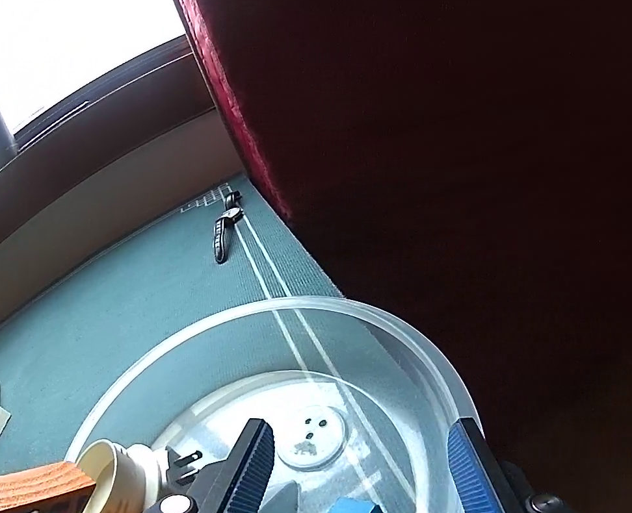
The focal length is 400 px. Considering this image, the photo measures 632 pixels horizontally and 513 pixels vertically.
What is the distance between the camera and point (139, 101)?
600mm

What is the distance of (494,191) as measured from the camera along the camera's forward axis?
0.54 meters

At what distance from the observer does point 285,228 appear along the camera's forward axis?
40.3cm

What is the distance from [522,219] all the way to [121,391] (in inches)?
23.08

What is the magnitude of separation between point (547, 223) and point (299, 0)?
0.51m

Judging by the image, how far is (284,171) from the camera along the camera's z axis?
455 mm

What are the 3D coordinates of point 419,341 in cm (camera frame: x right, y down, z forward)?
(4.5, 3.7, 17.0)

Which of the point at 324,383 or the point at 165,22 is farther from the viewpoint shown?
the point at 165,22

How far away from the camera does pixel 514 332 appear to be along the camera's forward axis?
2.130ft

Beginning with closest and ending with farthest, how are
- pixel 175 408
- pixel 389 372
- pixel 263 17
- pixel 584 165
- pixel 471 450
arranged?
pixel 471 450 < pixel 389 372 < pixel 175 408 < pixel 263 17 < pixel 584 165

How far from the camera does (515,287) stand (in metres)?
0.61

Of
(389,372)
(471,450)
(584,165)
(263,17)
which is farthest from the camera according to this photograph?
(584,165)

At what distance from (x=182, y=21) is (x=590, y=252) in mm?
831

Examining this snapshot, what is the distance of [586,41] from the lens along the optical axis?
0.51 metres

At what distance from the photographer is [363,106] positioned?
0.44 m

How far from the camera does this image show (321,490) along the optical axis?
15.8 cm

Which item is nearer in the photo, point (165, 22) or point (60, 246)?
point (60, 246)

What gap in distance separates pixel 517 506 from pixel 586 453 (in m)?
0.86

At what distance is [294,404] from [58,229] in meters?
0.63

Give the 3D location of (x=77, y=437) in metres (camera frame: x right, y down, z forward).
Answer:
(-0.150, 0.101, 0.194)

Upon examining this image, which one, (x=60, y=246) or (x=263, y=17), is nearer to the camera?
(x=263, y=17)

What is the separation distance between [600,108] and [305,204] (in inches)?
22.27

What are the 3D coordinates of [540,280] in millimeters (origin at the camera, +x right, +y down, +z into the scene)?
(395, 31, 629)
